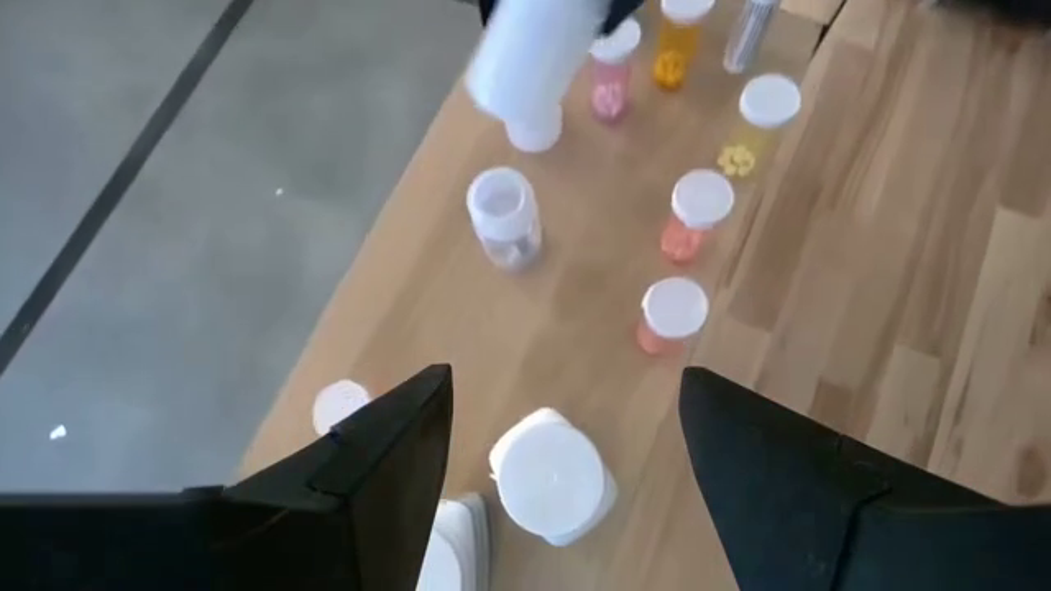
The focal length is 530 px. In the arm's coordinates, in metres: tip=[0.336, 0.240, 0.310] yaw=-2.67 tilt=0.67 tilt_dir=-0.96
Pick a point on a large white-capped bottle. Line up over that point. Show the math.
Large white-capped bottle: at (550, 481)
Going straight down, the gripper lands at: (585, 428)
Error right in the image ≈ -0.013 m
Error up in the image ≈ -0.018 m
Image right, in the arm's axes = (cos(yaw), sin(yaw)) = (cos(-2.67), sin(-2.67)) = (-0.891, -0.454)
Image up, in the arm's axes = (-sin(yaw), cos(yaw)) = (0.454, -0.891)
Move = error right × image right + error up × image up = -0.013 × (-0.891, -0.454) + (-0.018) × (0.454, -0.891) = (0.003, 0.022) m
Goal = tip + move = (0.336, 0.240) + (0.003, 0.022) = (0.339, 0.262) m
Length of the move = √(0.003² + 0.022²) = 0.022 m
Lined up before the move (within 0.02 m)? 0.022 ≥ 0.02, so no
